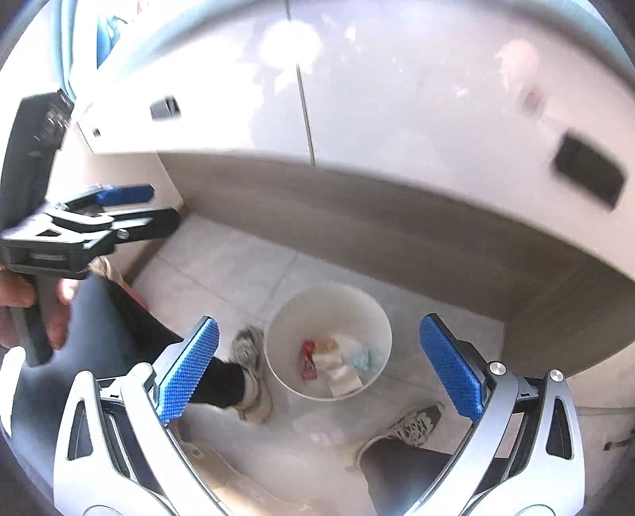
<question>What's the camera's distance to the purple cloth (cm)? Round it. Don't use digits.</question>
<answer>Not visible</answer>
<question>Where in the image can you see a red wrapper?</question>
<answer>column 308, row 359</answer>
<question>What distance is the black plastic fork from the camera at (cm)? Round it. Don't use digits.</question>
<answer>Not visible</answer>
